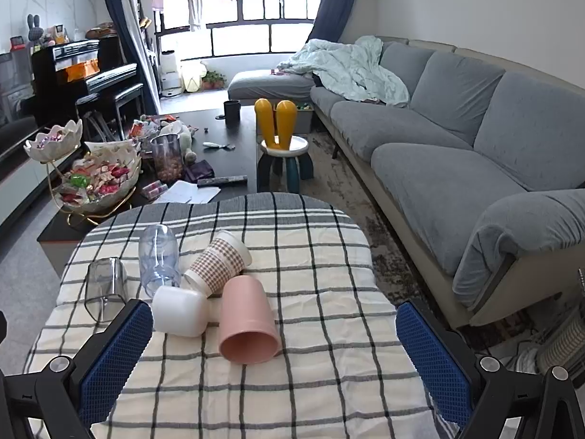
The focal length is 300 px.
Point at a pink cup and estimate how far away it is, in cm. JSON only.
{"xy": [249, 326], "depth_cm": 30.9}
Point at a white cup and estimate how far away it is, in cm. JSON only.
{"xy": [180, 312], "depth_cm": 34.2}
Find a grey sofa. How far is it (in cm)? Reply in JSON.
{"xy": [485, 156], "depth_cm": 108.8}
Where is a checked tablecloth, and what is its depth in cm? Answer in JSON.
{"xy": [270, 405], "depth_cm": 29.0}
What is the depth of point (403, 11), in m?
2.105
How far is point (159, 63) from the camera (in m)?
3.919
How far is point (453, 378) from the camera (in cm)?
6.2
